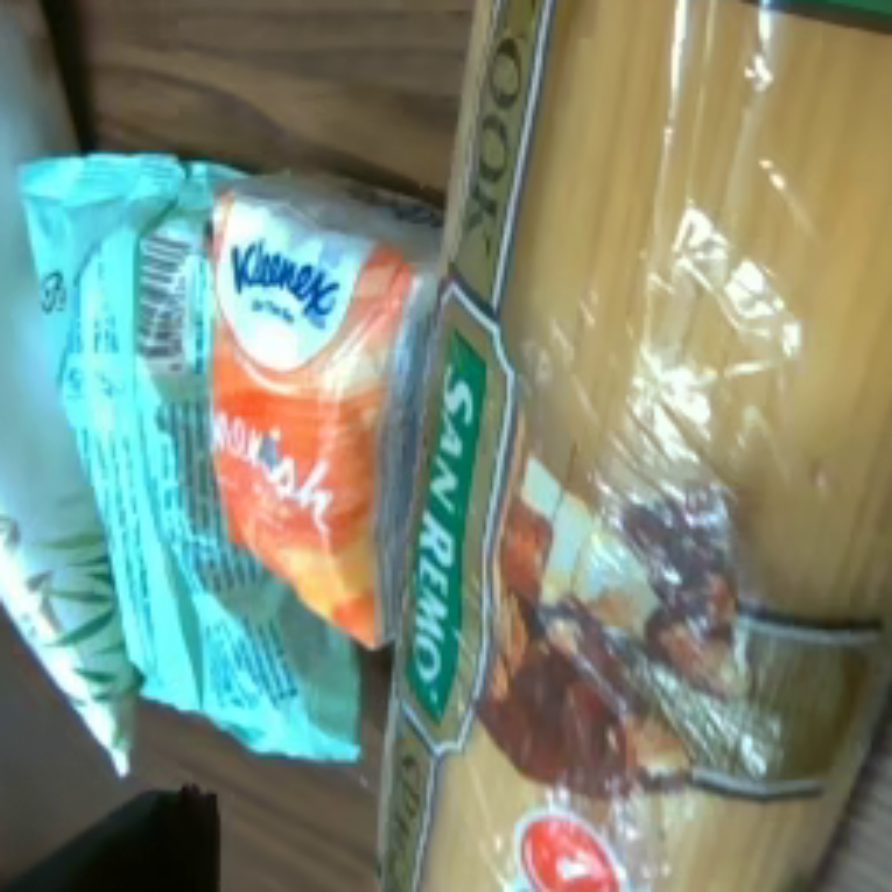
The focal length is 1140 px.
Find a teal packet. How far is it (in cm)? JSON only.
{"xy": [250, 666], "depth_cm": 23.3}
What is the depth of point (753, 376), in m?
0.13
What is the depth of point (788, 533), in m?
0.14
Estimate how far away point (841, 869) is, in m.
0.19
